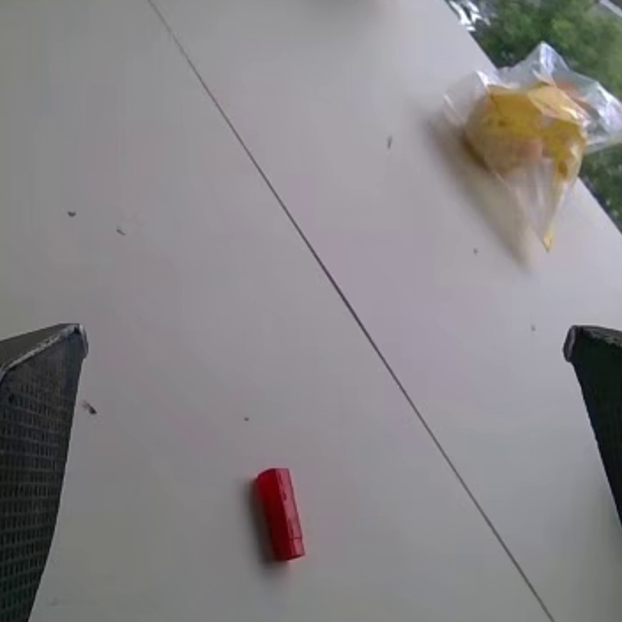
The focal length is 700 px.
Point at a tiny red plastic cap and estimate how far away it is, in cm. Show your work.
Location: (276, 513)
Opposite edges: (269, 469), (287, 560)
Size in the image = sqrt((287 - 269)**2 + (560 - 469)**2) = 93 px
Actual size ~ 2.8 cm
Distance = focal length * actual size / size in the image = 700 * 2.8 / 93 = 21.1 cm
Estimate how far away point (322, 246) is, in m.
0.318
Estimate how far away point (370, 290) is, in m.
0.321
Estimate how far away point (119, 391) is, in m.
0.212
